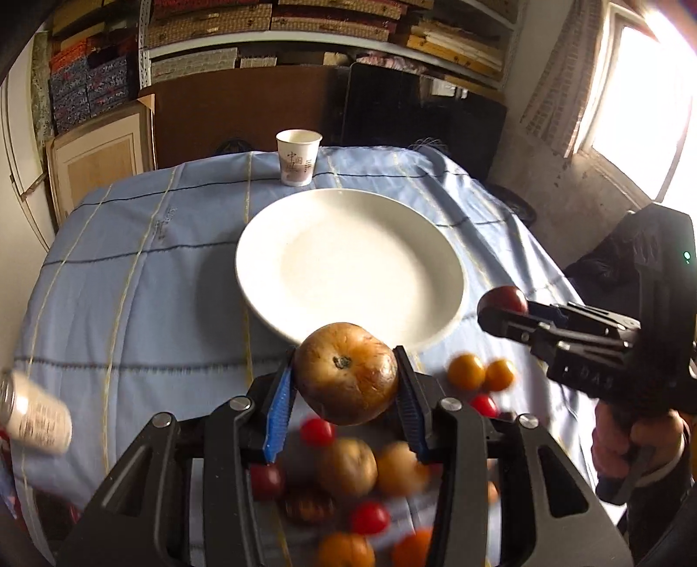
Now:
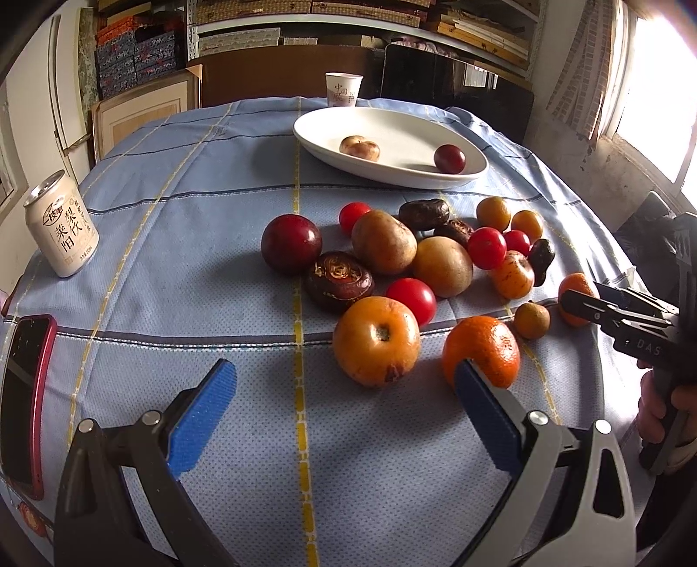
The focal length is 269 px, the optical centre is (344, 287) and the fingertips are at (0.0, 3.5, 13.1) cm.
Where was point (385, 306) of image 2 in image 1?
[348, 551]
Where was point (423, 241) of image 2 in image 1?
[382, 460]
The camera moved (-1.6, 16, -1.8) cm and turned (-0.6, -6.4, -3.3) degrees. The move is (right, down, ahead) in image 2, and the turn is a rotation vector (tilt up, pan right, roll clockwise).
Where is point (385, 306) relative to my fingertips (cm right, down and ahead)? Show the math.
In image 1: (348, 551)
Lens distortion: too large to triangulate
Depth by eye ~ 13.0 cm
Right of the camera = (x - centre x) * depth / focal length = (385 - 344) * 13.0 / 269 = 2.0 cm
Down from the camera = (y - centre y) * depth / focal length = (306 - 287) * 13.0 / 269 = 0.9 cm
Offset = (right, down, depth) - fingertips = (2.0, 0.9, 13.0) - (0.0, 3.5, 13.1) = (2.0, -2.6, -0.1) cm
Between the fingers? no
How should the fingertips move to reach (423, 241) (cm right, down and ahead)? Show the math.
In image 1: (382, 460)
Lens distortion: too large to triangulate
Depth by eye ~ 18.2 cm
Right of the camera ~ 5.5 cm
Down from the camera ~ -3.2 cm
Offset = (right, down, depth) - fingertips = (5.5, -3.2, 18.2) - (0.0, 3.5, 13.1) = (5.5, -6.7, 5.1) cm
Between the fingers? no
